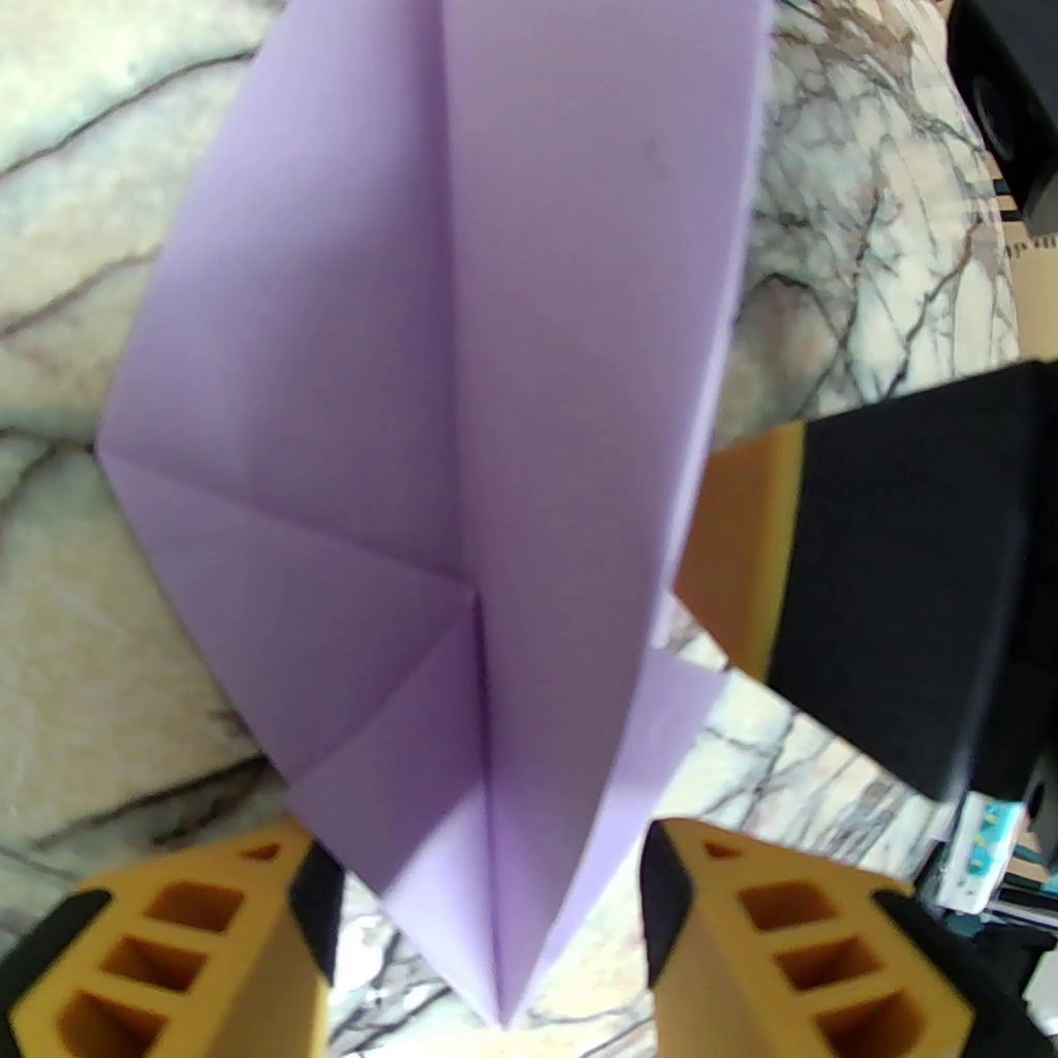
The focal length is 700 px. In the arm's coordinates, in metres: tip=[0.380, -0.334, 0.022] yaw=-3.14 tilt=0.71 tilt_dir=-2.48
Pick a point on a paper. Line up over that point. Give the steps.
Paper: pixel (404, 435)
Going straight down, the gripper lands at: (428, 807)
Error right in the picture ≈ -0.002 m
Error up in the picture ≈ 0.055 m
Picture right, in the arm's axes = (cos(yaw), sin(yaw)) = (cos(-3.14), sin(-3.14)) = (-1.000, -0.002)
Picture up, in the arm's axes = (-sin(yaw), cos(yaw)) = (0.002, -1.000)
Move = error right × picture right + error up × picture up = -0.002 × (-1.000, -0.002) + 0.055 × (0.002, -1.000) = (0.002, -0.055) m
Target = tip + move = (0.380, -0.334) + (0.002, -0.055) = (0.382, -0.389) m
Length of the move = √(0.002² + (-0.055)²) = 0.055 m
Lined up before the move (within 0.02 m)? 0.055 ≥ 0.02, so no
